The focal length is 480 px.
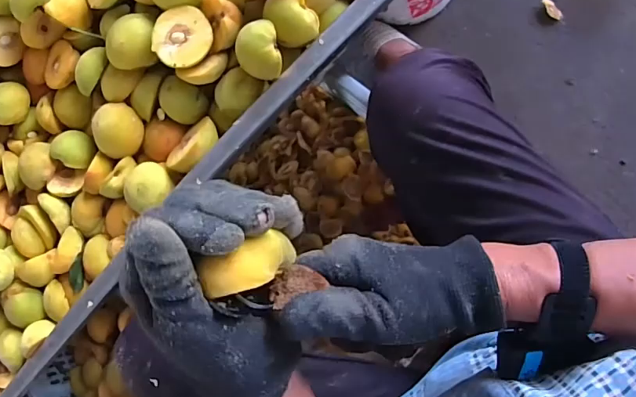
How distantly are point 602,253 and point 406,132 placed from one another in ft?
0.662

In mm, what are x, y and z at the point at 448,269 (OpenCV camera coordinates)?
(76, 41, 272)

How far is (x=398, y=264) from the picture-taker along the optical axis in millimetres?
272

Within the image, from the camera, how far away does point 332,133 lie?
75.3 cm

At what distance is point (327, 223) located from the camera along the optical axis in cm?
71.5

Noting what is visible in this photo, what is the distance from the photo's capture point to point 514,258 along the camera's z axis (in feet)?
0.910

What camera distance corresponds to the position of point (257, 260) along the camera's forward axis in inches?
9.44

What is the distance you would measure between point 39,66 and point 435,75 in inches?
18.06

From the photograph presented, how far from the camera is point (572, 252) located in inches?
10.73

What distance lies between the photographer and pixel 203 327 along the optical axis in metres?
0.235

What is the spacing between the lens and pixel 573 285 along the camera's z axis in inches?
10.10

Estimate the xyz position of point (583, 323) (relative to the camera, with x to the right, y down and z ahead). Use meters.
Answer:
(0.167, 0.075, 0.260)

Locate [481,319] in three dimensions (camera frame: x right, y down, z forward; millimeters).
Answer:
(97, 69, 265)

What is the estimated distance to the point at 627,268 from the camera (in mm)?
249
